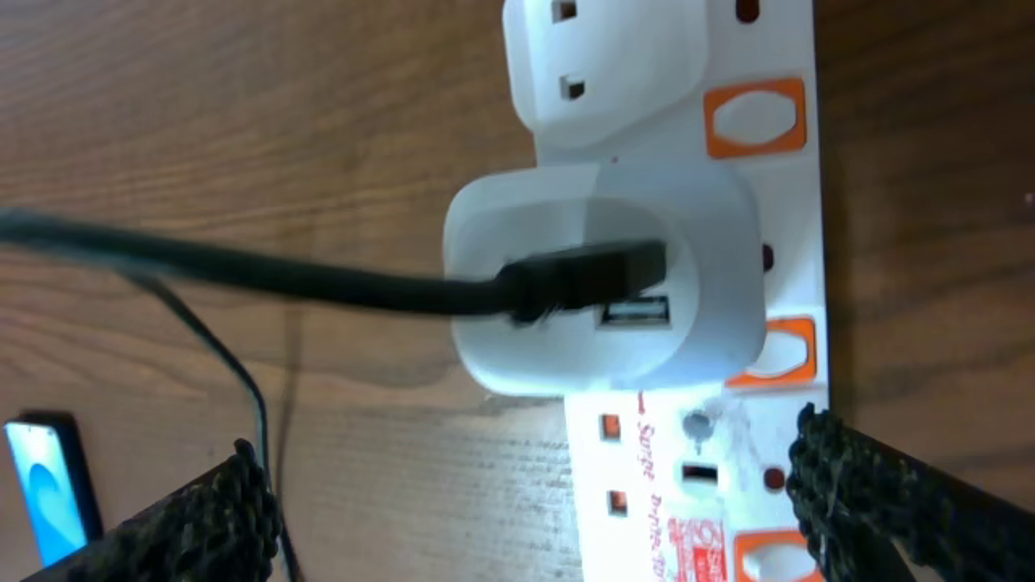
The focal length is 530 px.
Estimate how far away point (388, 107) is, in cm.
18.5
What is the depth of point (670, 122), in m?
0.118
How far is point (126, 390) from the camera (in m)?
0.288
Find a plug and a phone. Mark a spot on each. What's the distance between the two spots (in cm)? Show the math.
Plug: at (605, 55), depth ≈ 12.1 cm
Phone: at (41, 430), depth ≈ 32.1 cm
Gap in the image plane ≈ 34.3 cm
Depth gap = 32.1 - 12.1 = 20.0 cm
Distance = sqrt(gap in the image plane^2 + depth gap^2) = sqrt(34.3^2 + 20.0^2) = 39.7 cm
